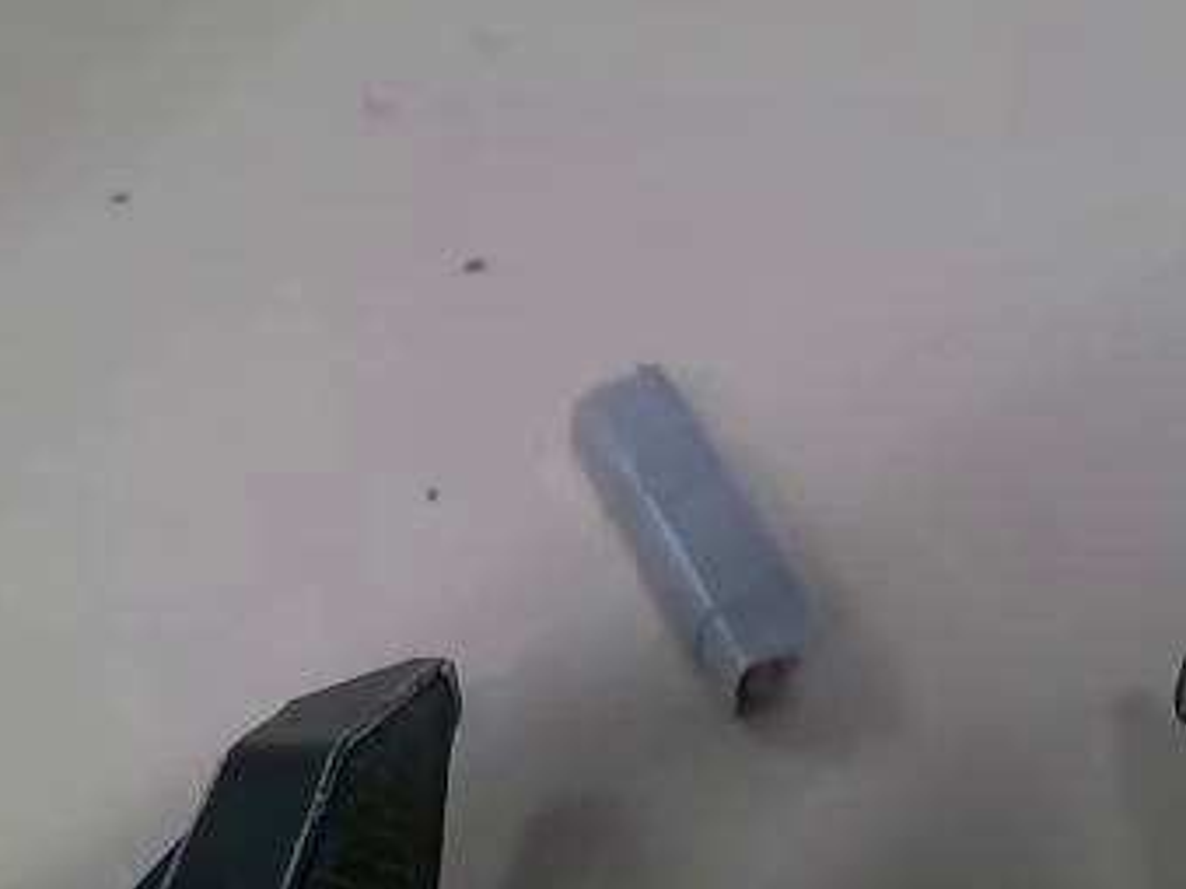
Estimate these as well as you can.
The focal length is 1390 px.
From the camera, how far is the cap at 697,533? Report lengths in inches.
4.8 inches

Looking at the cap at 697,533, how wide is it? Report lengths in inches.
0.5 inches

